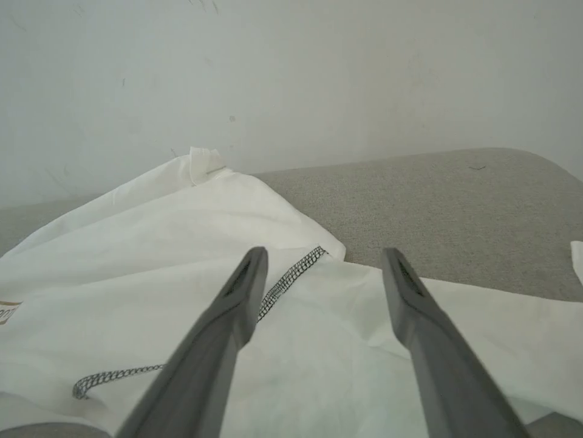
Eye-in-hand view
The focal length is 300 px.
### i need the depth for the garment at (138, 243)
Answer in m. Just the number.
0.28

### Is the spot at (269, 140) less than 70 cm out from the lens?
Yep

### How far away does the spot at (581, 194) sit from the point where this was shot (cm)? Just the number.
27

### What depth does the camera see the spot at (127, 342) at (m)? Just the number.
0.21

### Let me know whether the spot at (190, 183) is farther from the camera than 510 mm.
Nope

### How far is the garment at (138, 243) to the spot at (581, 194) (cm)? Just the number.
43

